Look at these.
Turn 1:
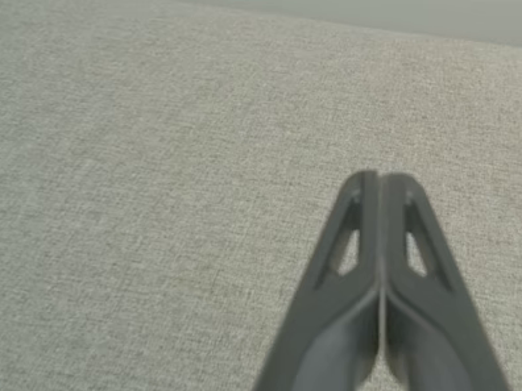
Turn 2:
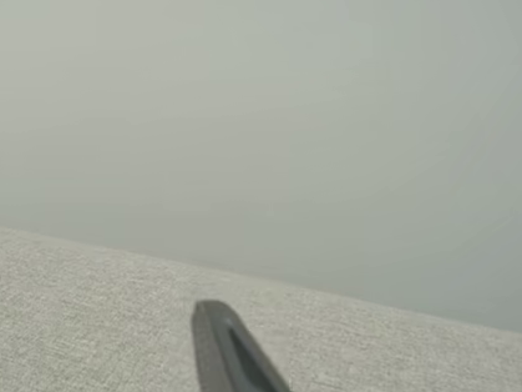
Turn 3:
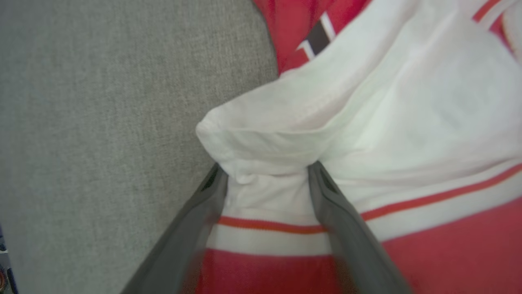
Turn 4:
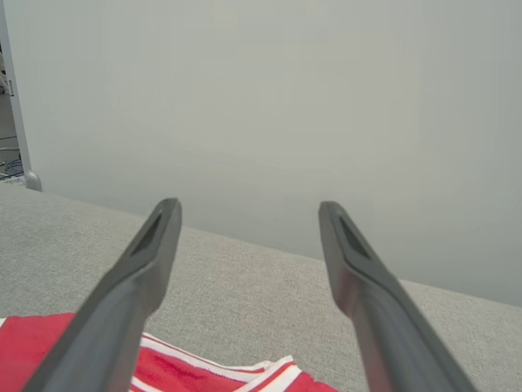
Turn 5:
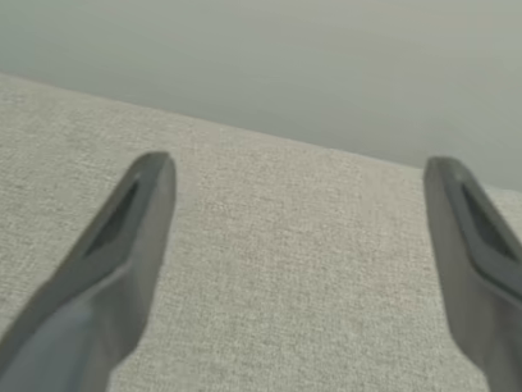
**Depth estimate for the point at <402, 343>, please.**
11.9 inches

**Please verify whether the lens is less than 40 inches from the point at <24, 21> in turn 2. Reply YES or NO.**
YES

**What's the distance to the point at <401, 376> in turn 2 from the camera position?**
10.6 inches

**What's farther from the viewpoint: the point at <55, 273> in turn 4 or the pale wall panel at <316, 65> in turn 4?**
The pale wall panel at <316, 65> in turn 4

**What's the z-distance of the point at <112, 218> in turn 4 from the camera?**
18.0 inches

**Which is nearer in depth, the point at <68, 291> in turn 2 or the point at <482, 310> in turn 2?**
The point at <68, 291> in turn 2

